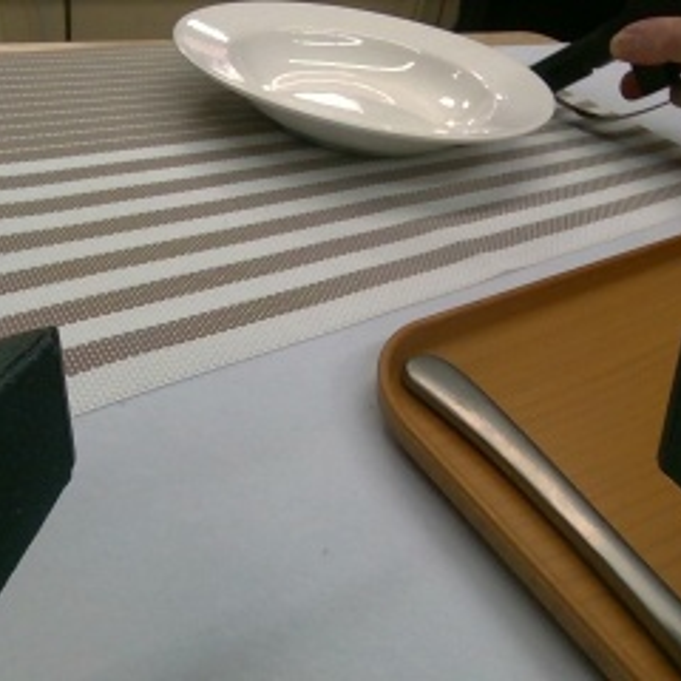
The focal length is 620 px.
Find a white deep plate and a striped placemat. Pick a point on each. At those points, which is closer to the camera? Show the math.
White deep plate: pixel (378, 83), depth ≈ 39.9 cm
Striped placemat: pixel (143, 222), depth ≈ 24.6 cm
Compare the depths: 24.6 < 39.9
Answer: striped placemat
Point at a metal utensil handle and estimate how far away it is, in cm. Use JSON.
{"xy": [435, 381], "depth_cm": 18.7}
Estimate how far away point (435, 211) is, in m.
0.293
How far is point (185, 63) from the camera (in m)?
0.398
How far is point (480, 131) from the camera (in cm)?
30.5
